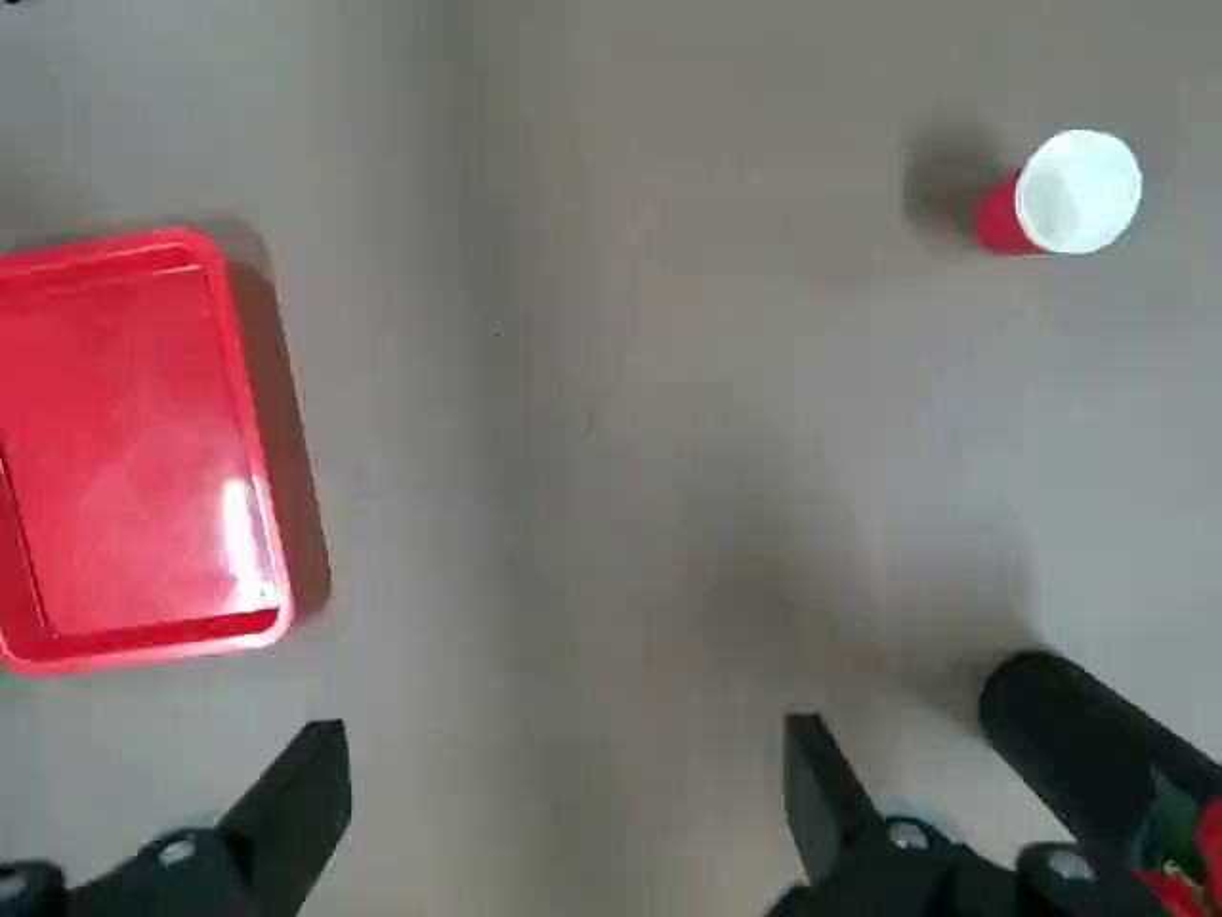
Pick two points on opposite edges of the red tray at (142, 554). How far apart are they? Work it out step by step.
True size ≈ 33.2 cm
Edge pixels: (93, 243), (151, 660)
Size in the image = √((151 − 93)² + (660 − 243)²) = 421 px
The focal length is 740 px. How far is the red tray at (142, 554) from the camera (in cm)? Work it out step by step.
Depth = focal length × true size ÷ size in the image = 740 × 33.2 ÷ 421 = 58.4 cm
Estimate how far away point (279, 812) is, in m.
0.112
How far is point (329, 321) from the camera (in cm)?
58.6
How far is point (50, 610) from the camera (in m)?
0.628
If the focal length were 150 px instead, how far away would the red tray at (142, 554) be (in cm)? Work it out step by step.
Depth = focal length × true size ÷ size in the image = 150 × 33.2 ÷ 421 = 11.8 cm
